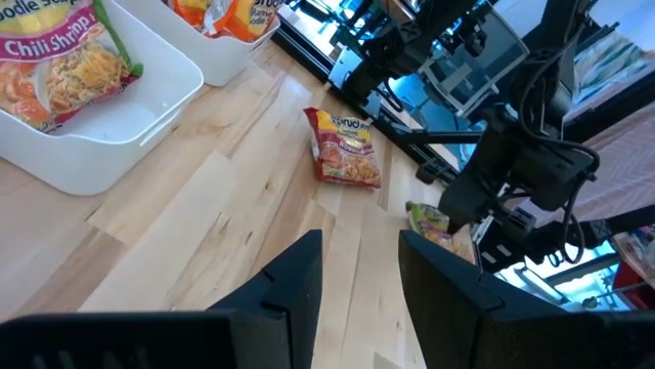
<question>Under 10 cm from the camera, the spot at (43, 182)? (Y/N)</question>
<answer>N</answer>
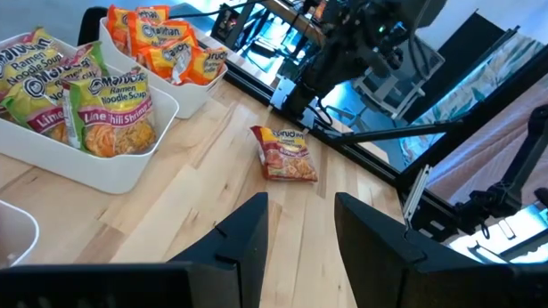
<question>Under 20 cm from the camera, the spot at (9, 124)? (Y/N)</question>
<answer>N</answer>
